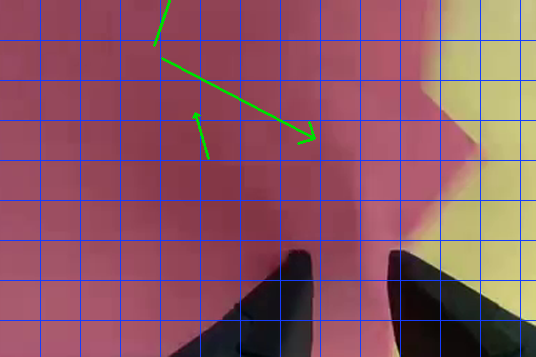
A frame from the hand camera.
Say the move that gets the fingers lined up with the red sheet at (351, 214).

Left: 0.1 cm, up: 1.2 cm.

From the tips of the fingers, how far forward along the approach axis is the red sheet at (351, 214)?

~0.9 cm.

